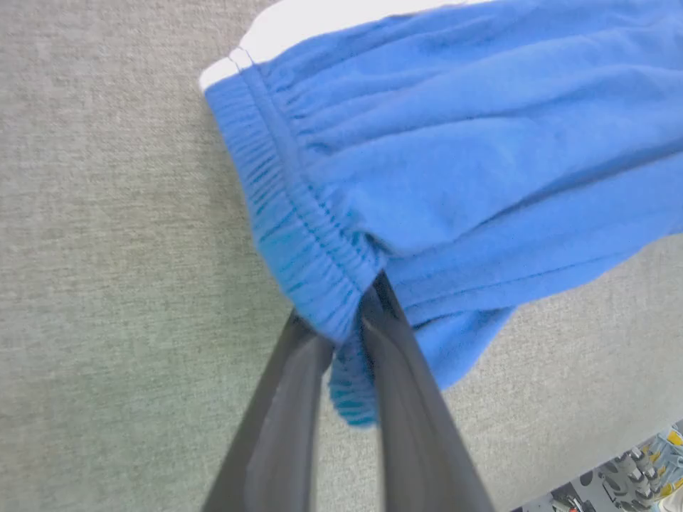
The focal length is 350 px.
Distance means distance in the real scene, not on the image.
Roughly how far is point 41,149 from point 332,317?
0.364 ft

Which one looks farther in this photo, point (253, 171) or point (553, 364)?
point (553, 364)

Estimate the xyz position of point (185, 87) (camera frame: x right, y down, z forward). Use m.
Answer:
(-0.056, -0.061, 0.121)

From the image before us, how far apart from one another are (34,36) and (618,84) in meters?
0.25

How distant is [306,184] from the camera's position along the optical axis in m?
0.10

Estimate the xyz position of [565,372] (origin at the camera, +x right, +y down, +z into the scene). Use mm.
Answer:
(120, 62, 188)

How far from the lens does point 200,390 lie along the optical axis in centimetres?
12.6

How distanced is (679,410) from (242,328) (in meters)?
0.30

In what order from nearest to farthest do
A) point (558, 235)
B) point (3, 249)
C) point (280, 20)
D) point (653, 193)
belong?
point (3, 249), point (280, 20), point (558, 235), point (653, 193)

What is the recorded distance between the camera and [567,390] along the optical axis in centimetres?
19.0

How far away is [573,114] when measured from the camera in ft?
0.51

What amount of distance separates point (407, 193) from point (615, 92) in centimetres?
13.9

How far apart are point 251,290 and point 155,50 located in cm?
9.3

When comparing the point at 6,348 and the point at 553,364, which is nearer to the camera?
the point at 6,348

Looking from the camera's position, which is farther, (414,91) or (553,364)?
(553,364)

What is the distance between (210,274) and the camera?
0.12 meters

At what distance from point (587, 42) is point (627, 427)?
22.5cm

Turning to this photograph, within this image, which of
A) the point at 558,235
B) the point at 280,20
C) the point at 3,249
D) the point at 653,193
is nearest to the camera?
the point at 3,249

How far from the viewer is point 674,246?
0.695 feet

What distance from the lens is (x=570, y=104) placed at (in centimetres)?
15.8

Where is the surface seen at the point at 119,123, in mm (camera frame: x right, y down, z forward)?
(-76, -46, 115)

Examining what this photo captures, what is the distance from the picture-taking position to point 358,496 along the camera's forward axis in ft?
0.50

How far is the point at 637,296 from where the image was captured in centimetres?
20.2
